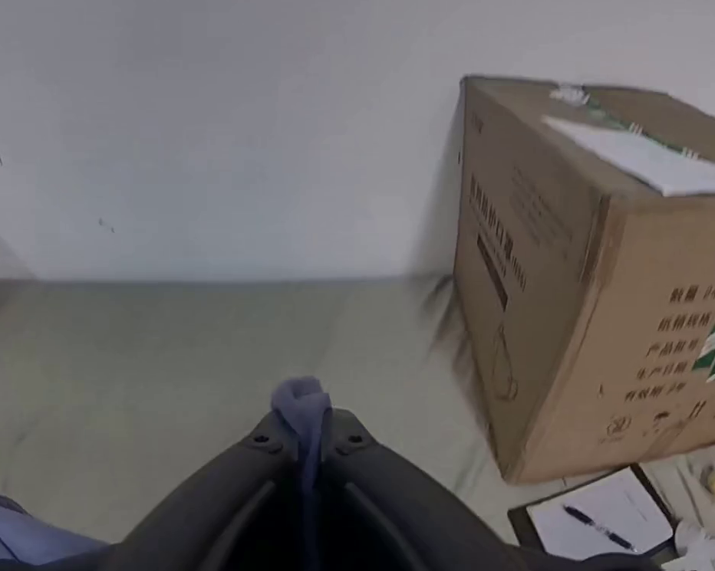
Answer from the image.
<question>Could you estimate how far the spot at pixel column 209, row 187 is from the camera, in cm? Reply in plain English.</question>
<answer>The camera sees the spot at pixel column 209, row 187 at a depth of 99.6 centimetres.</answer>
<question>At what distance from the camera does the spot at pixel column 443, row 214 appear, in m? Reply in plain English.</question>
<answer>Seen from the camera, the spot at pixel column 443, row 214 lies at a depth of 1.050 metres.</answer>
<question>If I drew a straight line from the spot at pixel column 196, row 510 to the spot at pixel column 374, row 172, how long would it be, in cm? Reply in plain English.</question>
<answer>The Euclidean distance from the spot at pixel column 196, row 510 to the spot at pixel column 374, row 172 measures 96.8 centimetres.</answer>
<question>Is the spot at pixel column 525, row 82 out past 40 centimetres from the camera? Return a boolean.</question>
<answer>true</answer>
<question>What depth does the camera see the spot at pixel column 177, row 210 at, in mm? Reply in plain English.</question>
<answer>The z-distance from the camera to the spot at pixel column 177, row 210 is 1027 millimetres.</answer>
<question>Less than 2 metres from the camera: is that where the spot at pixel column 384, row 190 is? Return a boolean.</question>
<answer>true</answer>
